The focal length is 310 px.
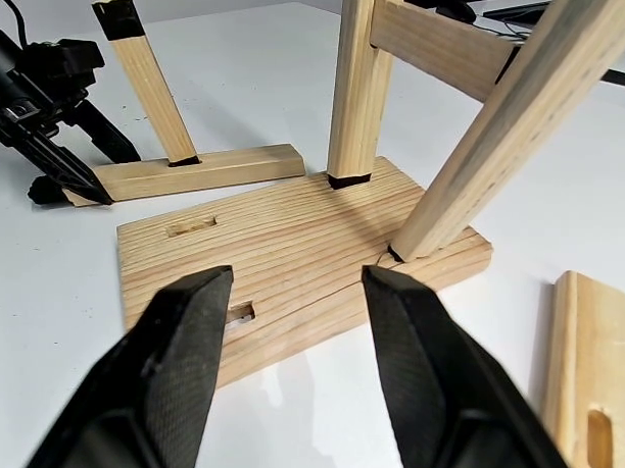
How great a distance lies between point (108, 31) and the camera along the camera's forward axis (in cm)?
21.8

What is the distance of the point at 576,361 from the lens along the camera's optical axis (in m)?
0.158

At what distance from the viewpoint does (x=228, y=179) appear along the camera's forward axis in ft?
0.957

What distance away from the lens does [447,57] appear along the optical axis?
157mm

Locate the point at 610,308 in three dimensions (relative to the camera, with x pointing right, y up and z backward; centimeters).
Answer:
(17.4, -4.4, -17.8)

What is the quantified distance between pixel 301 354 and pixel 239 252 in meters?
0.077

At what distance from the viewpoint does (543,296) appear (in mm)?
208

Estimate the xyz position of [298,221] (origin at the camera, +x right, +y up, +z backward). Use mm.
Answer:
(-10, 9, -227)

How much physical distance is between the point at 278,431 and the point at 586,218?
29.2 centimetres

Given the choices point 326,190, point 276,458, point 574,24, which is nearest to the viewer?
point 574,24

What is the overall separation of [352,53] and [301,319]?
6.50 inches

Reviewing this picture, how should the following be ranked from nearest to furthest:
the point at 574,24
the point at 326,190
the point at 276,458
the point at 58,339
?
the point at 574,24 → the point at 276,458 → the point at 58,339 → the point at 326,190

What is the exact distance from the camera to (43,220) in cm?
26.1

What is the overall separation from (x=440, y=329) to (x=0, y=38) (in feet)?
1.113

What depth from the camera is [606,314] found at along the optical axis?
0.176 m

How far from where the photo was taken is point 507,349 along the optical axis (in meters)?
0.182

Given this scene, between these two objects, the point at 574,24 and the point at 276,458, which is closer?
the point at 574,24

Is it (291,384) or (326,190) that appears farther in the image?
(326,190)

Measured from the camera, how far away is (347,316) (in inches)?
7.19

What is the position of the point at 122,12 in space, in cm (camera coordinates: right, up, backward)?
(-12.7, 14.7, -21.4)

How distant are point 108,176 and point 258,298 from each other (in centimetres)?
19.4

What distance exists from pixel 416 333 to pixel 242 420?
133 millimetres
